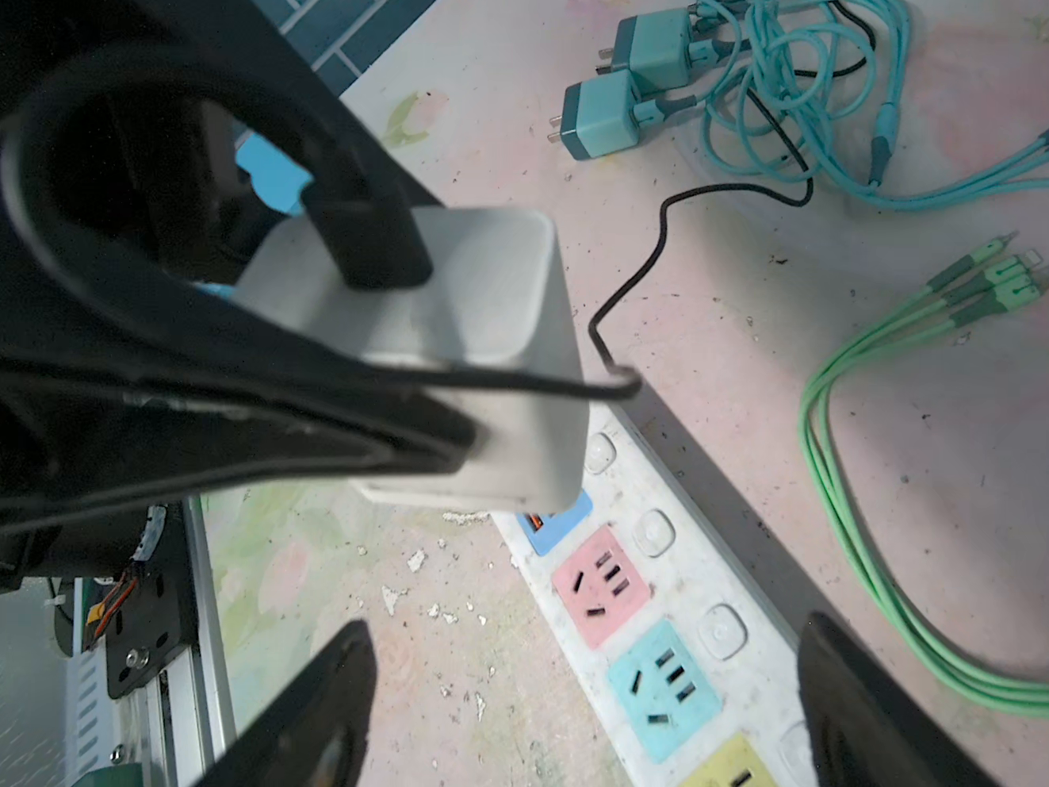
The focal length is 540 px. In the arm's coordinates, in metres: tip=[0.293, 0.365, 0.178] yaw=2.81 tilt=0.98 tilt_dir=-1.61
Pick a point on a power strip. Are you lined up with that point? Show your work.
Power strip: pixel (735, 638)
Spot straight below the gripper: (707, 631)
Offset right in the image ≈ 0.009 m
Offset up in the image ≈ -0.002 m
Image right, in the arm's axes = (cos(yaw), sin(yaw)) = (cos(2.81), sin(2.81)) = (-0.946, 0.326)
Image up, in the arm's axes = (-sin(yaw), cos(yaw)) = (-0.326, -0.946)
Move = offset right × image right + offset up × image up = 0.009 × (-0.946, 0.326) + (-0.002) × (-0.326, -0.946) = (-0.008, 0.005) m
Goal = tip + move = (0.293, 0.365) + (-0.008, 0.005) = (0.285, 0.370) m
Distance to move = √((-0.008)² + 0.005²) = 0.009 m
Lined up (within 0.02 m)? 0.009 < 0.02, so yes
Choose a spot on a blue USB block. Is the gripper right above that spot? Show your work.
Blue USB block: pixel (545, 531)
Spot straight below the gripper: (707, 631)
Offset right in the image ≈ -0.070 m
Offset up in the image ≈ 0.037 m
Image right, in the arm's axes = (cos(yaw), sin(yaw)) = (cos(2.81), sin(2.81)) = (-0.946, 0.326)
Image up, in the arm's axes = (-sin(yaw), cos(yaw)) = (-0.326, -0.946)
Move = offset right × image right + offset up × image up = -0.070 × (-0.946, 0.326) + 0.037 × (-0.326, -0.946) = (0.054, -0.058) m
Goal = tip + move = (0.293, 0.365) + (0.054, -0.058) = (0.347, 0.307) m
Distance to move = √(0.054² + (-0.058)²) = 0.079 m
Lined up (within 0.02 m)? 0.079 ≥ 0.02, so no
